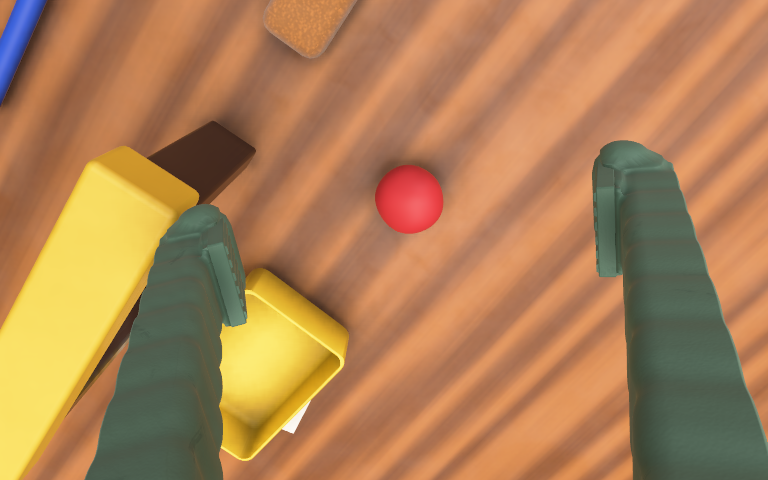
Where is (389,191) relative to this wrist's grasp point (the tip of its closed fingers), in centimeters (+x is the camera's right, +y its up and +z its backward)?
(-0.7, 2.6, -17.2)

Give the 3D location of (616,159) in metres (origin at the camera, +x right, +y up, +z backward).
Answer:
(0.082, 0.028, -0.202)

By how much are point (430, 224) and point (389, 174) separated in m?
0.05

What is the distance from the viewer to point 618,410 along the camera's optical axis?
1.685 ft

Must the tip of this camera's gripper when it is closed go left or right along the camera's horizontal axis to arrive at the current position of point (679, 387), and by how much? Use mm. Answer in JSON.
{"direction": "right", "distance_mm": 38}

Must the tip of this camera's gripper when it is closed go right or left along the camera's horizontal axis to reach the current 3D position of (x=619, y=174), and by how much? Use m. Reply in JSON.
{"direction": "right", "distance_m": 0.069}

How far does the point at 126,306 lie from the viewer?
0.28m

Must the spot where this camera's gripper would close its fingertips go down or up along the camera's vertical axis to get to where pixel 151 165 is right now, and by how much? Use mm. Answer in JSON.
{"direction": "up", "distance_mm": 27}

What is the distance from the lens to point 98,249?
10.14 inches

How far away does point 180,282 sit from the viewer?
0.17 m

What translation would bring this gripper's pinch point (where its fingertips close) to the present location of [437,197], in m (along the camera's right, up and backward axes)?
(0.027, 0.022, -0.173)

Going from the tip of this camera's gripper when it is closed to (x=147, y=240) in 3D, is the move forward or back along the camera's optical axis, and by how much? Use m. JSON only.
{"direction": "forward", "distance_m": 0.022}

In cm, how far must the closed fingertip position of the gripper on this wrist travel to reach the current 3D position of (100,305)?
15.2

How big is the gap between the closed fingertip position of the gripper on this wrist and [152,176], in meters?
0.12

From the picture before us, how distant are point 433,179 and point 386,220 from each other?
0.147ft

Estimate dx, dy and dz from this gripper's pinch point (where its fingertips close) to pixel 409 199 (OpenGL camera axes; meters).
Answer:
(0.007, 0.020, -0.166)

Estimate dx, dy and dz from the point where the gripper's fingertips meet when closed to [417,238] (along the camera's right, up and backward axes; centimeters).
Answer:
(1.6, -0.7, -22.6)

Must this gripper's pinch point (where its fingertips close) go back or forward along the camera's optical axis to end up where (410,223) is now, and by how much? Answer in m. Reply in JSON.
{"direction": "forward", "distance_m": 0.173}

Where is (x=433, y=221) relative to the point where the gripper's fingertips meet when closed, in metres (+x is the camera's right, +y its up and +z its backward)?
(0.025, 0.005, -0.177)

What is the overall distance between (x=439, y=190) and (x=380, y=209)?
0.145ft
